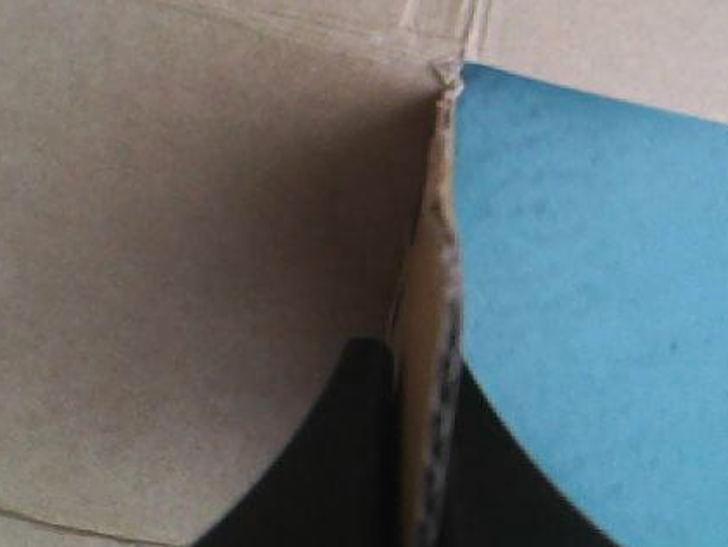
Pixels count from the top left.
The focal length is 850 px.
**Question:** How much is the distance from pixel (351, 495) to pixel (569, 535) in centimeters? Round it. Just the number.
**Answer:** 2

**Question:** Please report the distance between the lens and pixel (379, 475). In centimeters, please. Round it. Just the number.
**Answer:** 9

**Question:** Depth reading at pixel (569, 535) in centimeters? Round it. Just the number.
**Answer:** 8

